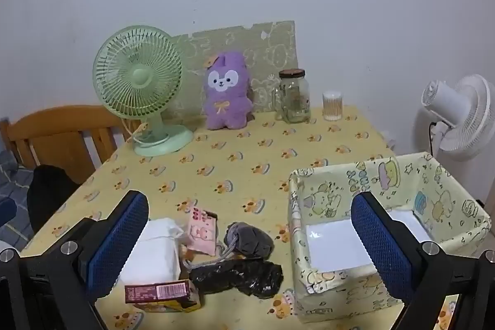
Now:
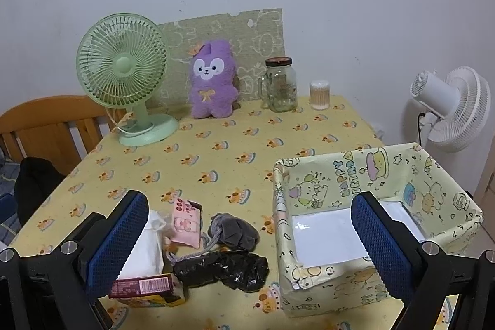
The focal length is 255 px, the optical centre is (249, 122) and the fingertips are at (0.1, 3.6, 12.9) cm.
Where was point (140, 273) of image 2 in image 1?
[158, 279]
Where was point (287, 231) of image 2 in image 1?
[302, 238]
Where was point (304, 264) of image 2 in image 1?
[318, 269]
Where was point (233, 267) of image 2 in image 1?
[249, 273]
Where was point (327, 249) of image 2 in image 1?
[338, 255]
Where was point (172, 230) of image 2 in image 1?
[188, 238]
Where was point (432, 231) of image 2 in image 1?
[441, 238]
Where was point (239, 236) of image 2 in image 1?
[255, 244]
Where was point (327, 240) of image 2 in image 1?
[339, 247]
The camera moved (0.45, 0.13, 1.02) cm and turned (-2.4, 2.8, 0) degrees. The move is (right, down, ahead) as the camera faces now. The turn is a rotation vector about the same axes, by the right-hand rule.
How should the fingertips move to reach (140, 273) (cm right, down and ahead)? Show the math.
Same point in image 1: (158, 279)
Lens distortion: too large to triangulate
Depth by eye ≈ 21.6 cm
Right of the camera ≈ -11.5 cm
Down from the camera ≈ 15.9 cm
Offset = (right, down, depth) − fingertips = (-11.5, 15.9, 21.6) − (0.1, 3.6, 12.9) = (-11.6, 12.3, 8.7) cm
Between the fingers? no
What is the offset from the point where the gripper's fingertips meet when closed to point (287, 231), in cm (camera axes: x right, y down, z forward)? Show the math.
Same point in image 1: (302, 238)
Lens distortion: too large to triangulate
Depth by eye ≈ 19.5 cm
Right of the camera ≈ 3.2 cm
Down from the camera ≈ 9.0 cm
Offset = (right, down, depth) − fingertips = (3.2, 9.0, 19.5) − (0.1, 3.6, 12.9) = (3.1, 5.4, 6.6) cm
Between the fingers? no
